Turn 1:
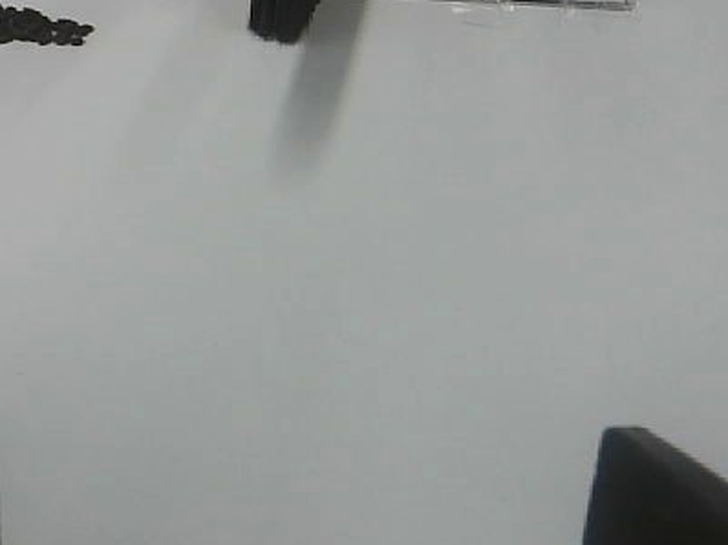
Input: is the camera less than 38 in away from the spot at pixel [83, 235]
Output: yes
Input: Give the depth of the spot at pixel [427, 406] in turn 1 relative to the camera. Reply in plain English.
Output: It's 15.4 in away.
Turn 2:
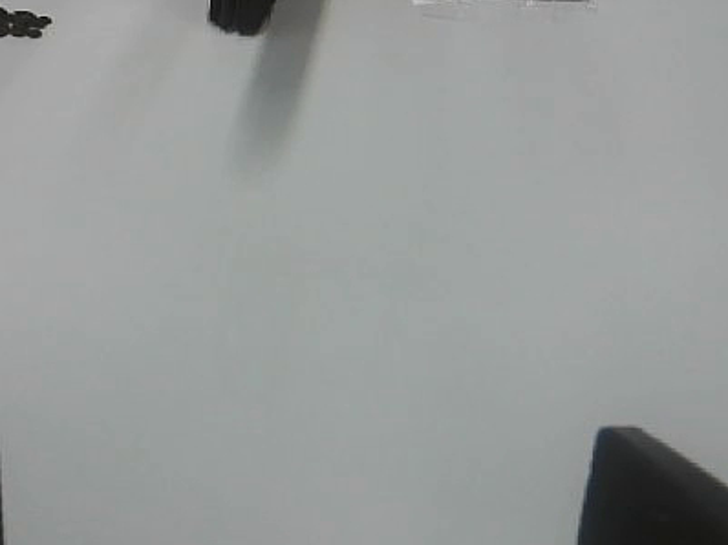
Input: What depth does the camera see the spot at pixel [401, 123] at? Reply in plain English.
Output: 19.6 in or so.
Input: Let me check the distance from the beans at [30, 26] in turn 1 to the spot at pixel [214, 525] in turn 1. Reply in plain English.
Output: About 13.9 in, straight-line.
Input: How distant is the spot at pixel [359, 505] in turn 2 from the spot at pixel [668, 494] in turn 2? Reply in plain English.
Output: Around 10.7 in.
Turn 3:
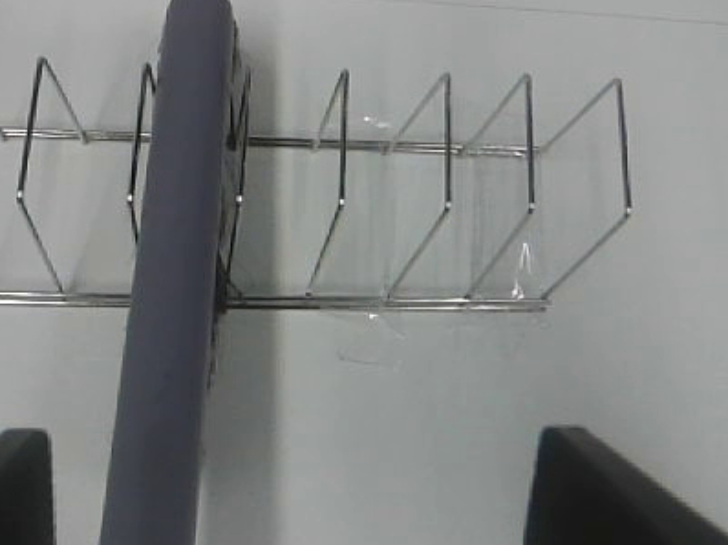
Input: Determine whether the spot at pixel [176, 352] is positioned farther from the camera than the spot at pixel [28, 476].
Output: yes
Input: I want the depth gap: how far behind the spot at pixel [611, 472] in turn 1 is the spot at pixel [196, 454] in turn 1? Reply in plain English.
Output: The spot at pixel [196, 454] in turn 1 is 10.2 in farther back.
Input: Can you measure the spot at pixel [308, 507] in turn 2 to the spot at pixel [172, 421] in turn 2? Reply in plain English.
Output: About 2.7 in, straight-line.
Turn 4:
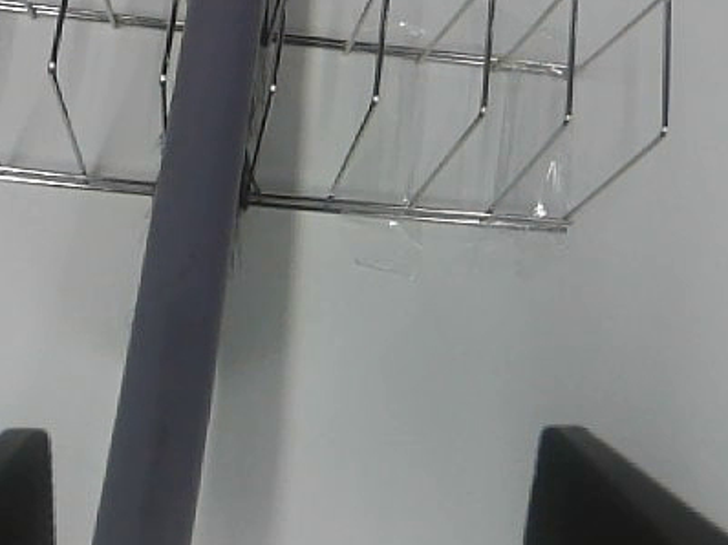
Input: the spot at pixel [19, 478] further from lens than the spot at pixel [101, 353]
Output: no
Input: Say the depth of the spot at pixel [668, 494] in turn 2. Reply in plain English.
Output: Somewhere near 4.0 in.
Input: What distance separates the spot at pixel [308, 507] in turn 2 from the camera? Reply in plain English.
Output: 14.2 in or so.
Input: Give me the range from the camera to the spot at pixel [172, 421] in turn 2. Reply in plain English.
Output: Depth: 15.0 in.
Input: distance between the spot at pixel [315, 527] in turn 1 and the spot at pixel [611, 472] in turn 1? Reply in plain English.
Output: Somewhere around 10.2 in.
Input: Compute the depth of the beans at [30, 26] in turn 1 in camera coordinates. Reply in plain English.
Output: Its depth is about 21.8 in.
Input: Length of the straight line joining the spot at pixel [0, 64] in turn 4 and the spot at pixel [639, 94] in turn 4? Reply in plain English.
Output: Just about 11.9 in.
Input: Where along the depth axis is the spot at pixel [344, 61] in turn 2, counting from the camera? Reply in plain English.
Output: Roughly 20.8 in.
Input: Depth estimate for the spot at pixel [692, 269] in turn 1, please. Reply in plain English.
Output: About 17.3 in.
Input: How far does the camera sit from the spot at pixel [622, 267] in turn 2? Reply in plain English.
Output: Depth: 17.3 in.
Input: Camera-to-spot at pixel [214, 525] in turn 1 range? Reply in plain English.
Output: The spot at pixel [214, 525] in turn 1 sits about 14.1 in away.
